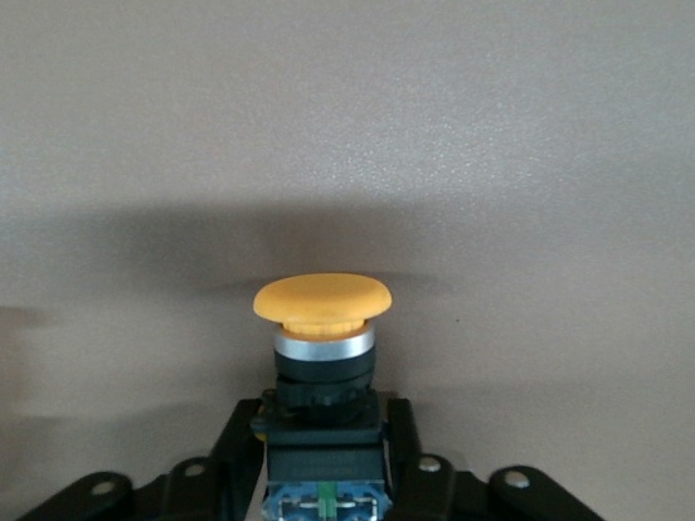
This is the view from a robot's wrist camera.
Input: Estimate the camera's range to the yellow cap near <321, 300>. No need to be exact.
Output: Somewhere near 14 centimeters.
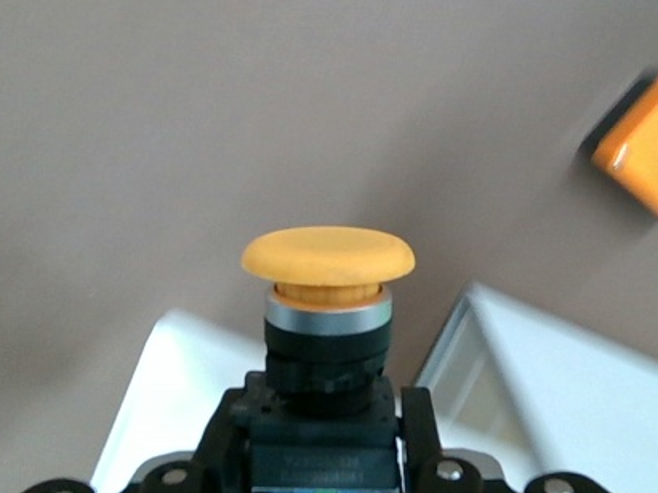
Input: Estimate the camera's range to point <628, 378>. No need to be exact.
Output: Somewhere near 44 centimeters.
